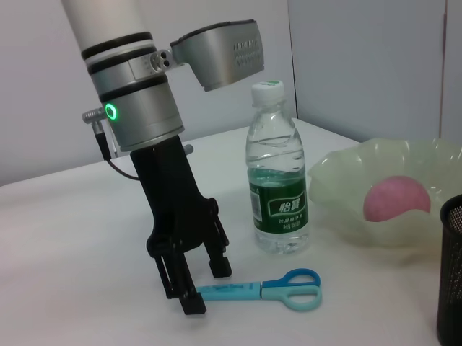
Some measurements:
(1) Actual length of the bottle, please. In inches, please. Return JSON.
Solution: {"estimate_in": 7.1}
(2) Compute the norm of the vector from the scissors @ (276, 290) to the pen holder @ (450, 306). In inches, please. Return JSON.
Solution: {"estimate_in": 5.8}
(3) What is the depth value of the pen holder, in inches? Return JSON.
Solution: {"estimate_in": 12.3}
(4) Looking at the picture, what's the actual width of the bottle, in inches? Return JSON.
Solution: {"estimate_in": 2.2}
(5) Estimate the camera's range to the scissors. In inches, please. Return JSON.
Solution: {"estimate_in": 15.9}
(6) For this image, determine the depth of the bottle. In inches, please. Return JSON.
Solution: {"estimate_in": 16.8}
